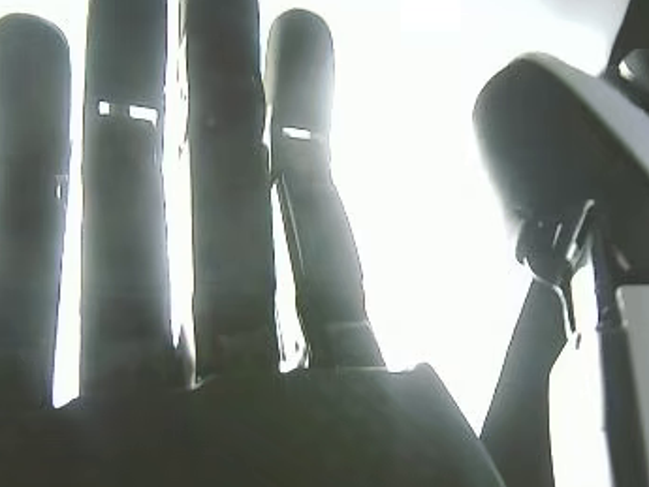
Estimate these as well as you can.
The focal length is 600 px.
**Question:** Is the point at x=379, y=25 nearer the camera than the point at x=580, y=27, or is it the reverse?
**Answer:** point at x=379, y=25

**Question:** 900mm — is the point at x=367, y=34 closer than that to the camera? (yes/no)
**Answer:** yes

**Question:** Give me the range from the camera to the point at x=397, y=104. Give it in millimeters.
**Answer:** 445

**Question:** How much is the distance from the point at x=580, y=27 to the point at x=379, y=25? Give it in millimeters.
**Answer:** 220

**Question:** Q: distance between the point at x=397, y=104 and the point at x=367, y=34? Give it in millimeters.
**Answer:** 57

